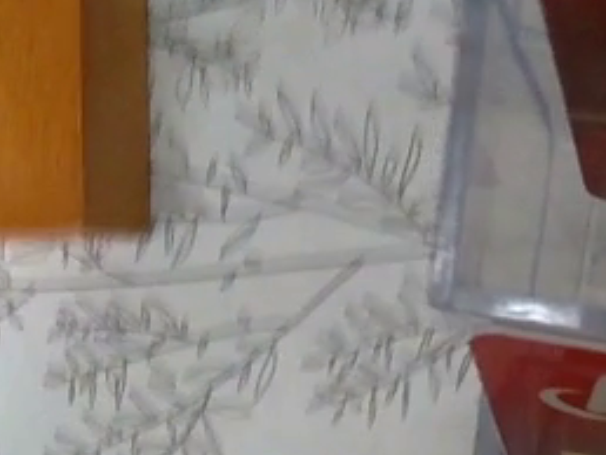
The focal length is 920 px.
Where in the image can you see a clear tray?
[454, 163]

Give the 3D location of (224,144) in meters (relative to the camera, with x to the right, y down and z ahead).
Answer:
(-0.012, -0.013, 0.153)

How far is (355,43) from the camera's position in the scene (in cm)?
14.5

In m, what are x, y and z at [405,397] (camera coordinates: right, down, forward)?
(0.016, 0.026, 0.138)

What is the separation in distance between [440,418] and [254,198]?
4.6 centimetres

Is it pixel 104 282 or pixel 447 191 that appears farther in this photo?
pixel 104 282

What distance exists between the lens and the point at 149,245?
0.16 m

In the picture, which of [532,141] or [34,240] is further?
[34,240]

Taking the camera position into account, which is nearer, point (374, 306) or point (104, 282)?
point (374, 306)

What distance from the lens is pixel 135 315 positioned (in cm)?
15.9

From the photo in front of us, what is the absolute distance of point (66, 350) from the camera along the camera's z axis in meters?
0.16

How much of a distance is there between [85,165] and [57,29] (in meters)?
0.02

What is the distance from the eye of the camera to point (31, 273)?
0.17 metres

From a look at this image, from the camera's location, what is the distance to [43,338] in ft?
0.55

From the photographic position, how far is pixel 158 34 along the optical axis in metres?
0.16

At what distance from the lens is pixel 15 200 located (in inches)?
5.85

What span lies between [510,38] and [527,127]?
1.4 cm

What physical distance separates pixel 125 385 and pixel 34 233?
30 mm
